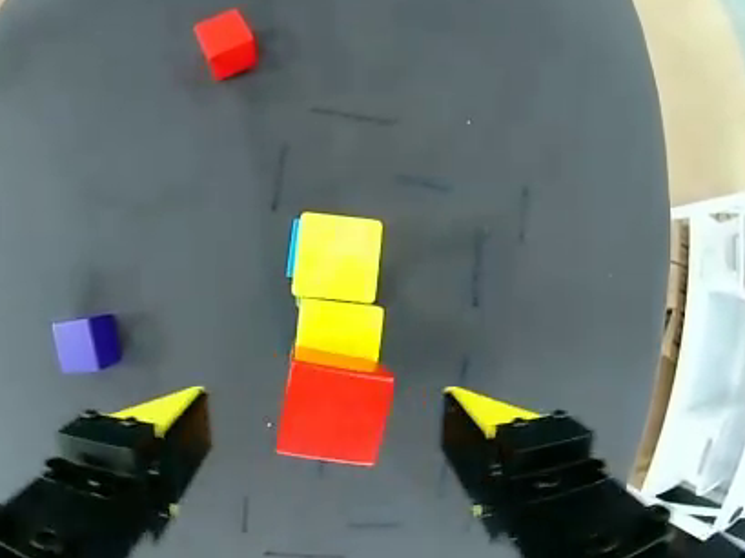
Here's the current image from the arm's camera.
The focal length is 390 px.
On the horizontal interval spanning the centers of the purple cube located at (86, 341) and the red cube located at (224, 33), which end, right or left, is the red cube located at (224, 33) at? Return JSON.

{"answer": "right"}

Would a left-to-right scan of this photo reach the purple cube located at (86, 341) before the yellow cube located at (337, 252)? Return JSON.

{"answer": "yes"}

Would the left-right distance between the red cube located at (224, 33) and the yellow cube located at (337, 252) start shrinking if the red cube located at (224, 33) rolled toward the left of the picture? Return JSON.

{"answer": "no"}

